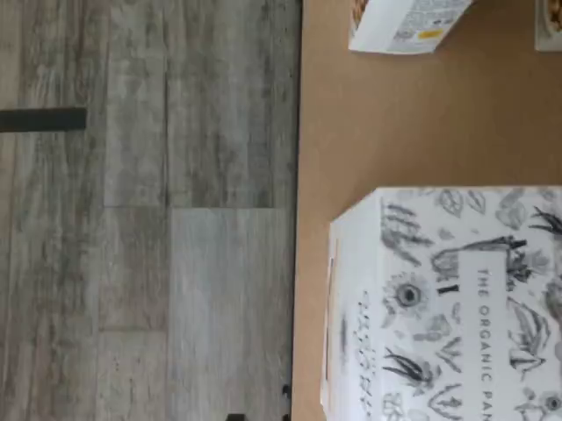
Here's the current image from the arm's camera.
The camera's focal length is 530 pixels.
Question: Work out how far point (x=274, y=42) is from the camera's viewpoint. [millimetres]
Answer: I'd estimate 439 millimetres.

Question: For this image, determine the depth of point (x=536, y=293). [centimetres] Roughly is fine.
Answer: 17 centimetres or so.

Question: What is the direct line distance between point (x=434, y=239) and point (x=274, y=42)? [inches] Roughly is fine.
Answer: About 12 inches, straight-line.

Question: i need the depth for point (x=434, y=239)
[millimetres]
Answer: 169 millimetres from the camera.

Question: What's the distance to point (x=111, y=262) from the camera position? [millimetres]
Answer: It's about 420 millimetres away.

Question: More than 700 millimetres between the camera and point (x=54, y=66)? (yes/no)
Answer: no

